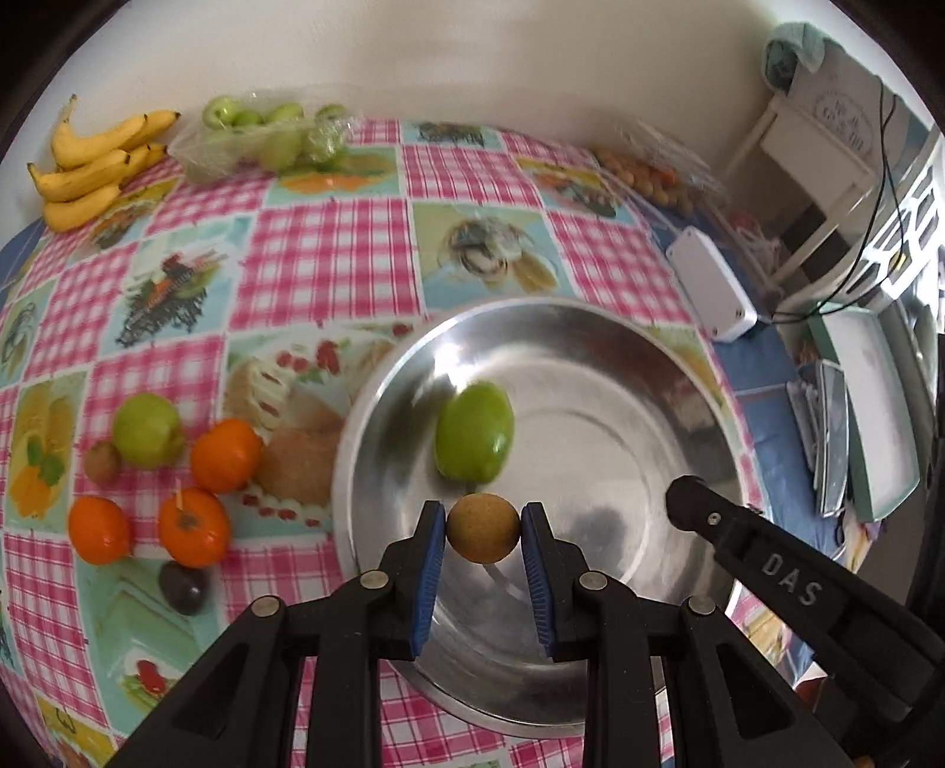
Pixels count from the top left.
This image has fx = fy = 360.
In the real world, how wide is the small round brown fruit? -> 2.4cm.
Which is more close to camera, the small round brown fruit or the steel bowl? -> The small round brown fruit.
What is the depth value of the bench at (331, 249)? -> 21.8cm.
